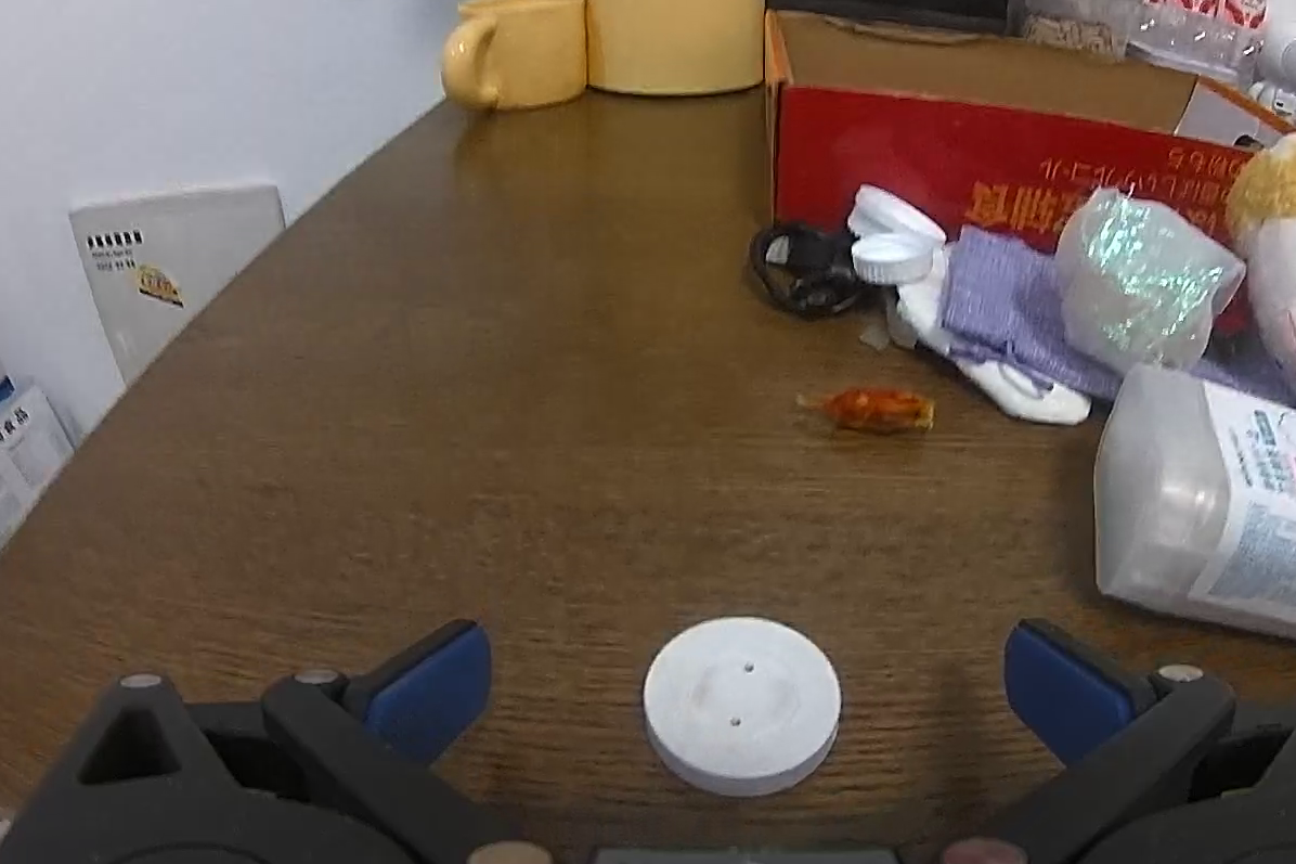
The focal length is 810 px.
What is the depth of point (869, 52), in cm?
50.9
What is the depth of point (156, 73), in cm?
76.1
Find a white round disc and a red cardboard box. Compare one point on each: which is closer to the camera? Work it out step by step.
White round disc: at (739, 694), depth ~ 16.0 cm
Red cardboard box: at (985, 130), depth ~ 32.2 cm
Depths: 16.0 < 32.2
Closer: white round disc
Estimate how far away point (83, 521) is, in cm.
19.6
